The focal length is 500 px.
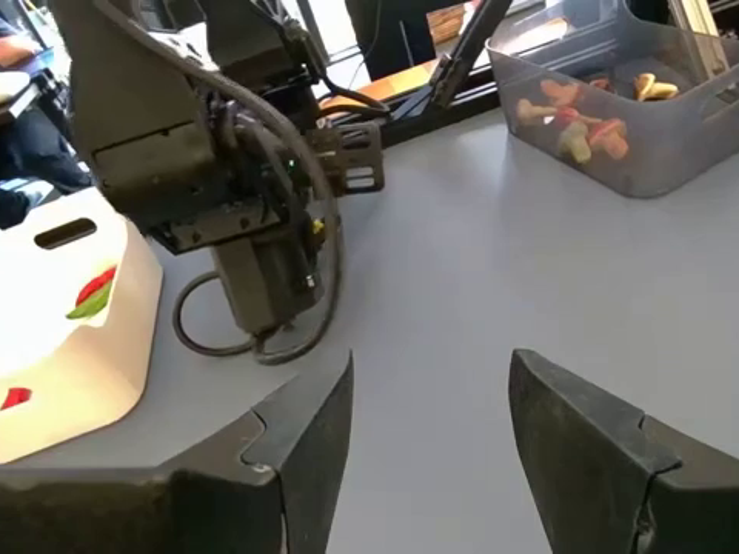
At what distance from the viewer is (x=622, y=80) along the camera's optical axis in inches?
18.47

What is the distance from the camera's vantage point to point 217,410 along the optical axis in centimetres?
33.8

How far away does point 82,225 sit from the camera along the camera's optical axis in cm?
46.2

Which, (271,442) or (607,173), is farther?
(607,173)

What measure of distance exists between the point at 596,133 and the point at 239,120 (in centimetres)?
25.0

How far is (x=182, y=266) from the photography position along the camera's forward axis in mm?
473

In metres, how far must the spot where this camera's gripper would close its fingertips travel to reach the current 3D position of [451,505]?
0.169

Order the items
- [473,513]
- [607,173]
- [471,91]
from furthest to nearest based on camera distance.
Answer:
[471,91] > [607,173] > [473,513]

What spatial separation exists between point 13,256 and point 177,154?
0.319 m

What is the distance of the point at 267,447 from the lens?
6.3cm

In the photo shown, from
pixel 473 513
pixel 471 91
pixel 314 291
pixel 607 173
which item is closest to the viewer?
pixel 473 513

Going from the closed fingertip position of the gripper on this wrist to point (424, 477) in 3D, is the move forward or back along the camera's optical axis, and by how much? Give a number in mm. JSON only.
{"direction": "forward", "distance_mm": 153}

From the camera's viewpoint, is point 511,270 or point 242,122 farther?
point 511,270

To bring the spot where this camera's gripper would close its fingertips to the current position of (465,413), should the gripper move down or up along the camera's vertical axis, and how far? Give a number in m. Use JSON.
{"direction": "down", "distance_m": 0.057}

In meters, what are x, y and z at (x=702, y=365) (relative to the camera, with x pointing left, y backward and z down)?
(-0.178, -0.256, 0.047)

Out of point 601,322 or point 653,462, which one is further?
point 601,322

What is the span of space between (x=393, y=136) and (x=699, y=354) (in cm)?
34.8

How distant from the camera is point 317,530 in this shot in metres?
0.075

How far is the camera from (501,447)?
0.852ft

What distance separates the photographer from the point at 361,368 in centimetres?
32.5

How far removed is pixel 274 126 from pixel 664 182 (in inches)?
10.48

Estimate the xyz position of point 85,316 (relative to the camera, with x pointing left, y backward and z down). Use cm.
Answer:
(24.8, -44.3, 3.4)

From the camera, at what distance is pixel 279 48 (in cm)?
42.6

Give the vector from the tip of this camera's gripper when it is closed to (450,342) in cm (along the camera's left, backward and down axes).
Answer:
(-3.7, -20.9, 2.2)

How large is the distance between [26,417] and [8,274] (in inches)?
7.31

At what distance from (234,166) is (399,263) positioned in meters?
0.165

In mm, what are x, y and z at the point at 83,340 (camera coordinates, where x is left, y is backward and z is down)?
(179, -318, 40)
